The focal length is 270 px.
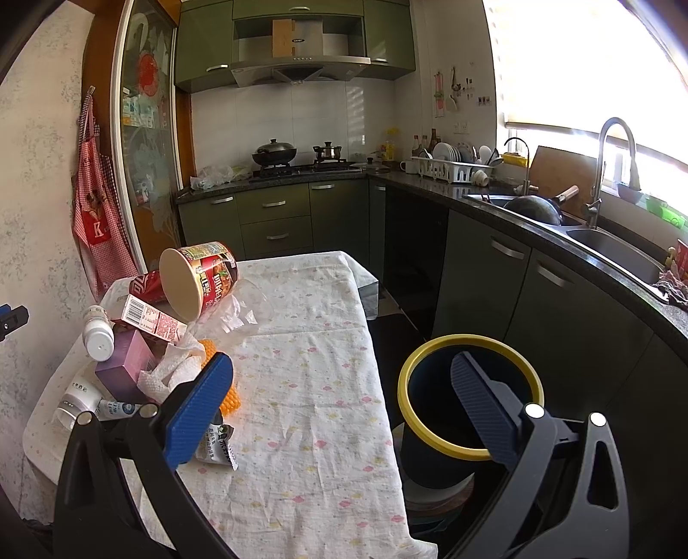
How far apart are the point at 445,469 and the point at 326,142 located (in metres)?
1.961

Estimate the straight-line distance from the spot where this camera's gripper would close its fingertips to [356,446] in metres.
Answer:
0.161

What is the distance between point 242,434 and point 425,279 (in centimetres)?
108.5

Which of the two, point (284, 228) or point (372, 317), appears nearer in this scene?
point (372, 317)

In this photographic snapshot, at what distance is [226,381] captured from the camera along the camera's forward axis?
0.102 metres

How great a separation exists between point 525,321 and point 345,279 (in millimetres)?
536

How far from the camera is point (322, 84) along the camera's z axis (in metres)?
1.716

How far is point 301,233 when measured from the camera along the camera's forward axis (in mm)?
1729

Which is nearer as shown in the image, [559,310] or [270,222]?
[559,310]

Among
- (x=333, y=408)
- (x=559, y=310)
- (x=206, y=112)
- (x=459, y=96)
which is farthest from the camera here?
(x=206, y=112)

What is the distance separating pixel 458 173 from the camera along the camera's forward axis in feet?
3.819

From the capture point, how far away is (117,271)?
35.48 inches

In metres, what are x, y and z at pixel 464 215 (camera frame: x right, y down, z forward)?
(0.425, -0.231, 0.825)

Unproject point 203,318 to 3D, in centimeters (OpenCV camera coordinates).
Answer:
(-24.5, 6.5, 42.3)

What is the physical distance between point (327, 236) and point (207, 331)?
57.00 inches

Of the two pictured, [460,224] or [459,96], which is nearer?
[460,224]

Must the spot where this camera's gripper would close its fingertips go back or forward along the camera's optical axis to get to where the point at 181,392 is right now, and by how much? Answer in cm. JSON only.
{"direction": "back", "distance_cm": 5.5}

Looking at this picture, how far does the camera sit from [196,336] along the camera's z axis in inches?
14.95

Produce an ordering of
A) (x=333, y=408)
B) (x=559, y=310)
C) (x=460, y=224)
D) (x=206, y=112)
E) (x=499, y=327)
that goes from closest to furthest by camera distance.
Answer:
(x=333, y=408) < (x=559, y=310) < (x=499, y=327) < (x=460, y=224) < (x=206, y=112)

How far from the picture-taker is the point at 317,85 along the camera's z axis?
5.623 ft

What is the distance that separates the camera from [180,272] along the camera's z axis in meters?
0.375

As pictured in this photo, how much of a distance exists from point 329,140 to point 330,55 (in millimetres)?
767

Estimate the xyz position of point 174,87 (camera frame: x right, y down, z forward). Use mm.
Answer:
(-1151, -1341, 1176)

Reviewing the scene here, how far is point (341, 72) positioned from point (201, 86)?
1073mm

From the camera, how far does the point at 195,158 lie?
174.2 cm

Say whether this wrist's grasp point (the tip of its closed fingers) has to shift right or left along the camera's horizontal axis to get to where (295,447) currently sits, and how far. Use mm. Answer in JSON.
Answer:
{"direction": "left", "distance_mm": 47}

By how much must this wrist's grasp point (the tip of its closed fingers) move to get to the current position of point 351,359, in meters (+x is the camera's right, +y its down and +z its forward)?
(0.012, 0.065, 0.207)
